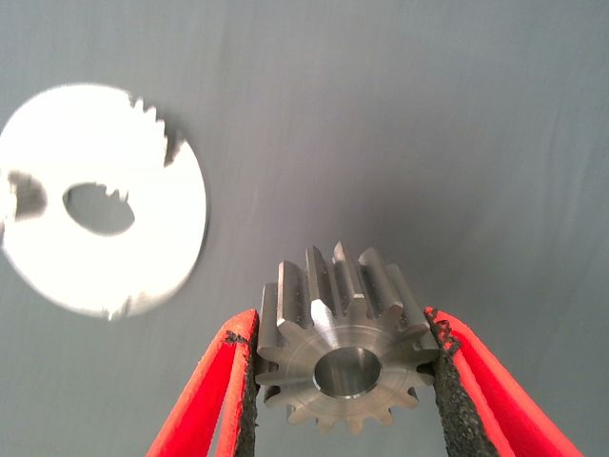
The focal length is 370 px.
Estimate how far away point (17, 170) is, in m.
0.216
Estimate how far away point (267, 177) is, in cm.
23.0
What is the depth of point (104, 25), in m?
0.209
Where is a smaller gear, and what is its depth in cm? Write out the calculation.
Position in the image: (343, 357)
Edges: (260, 331), (437, 346)
Size in pixels = √((437 - 260)² + (346 - 331)²) = 178 px
Physical size ≈ 4.0 cm
Depth = focal length × physical size / size in pixels = 370 × 4.0 / 178 = 8.3 cm
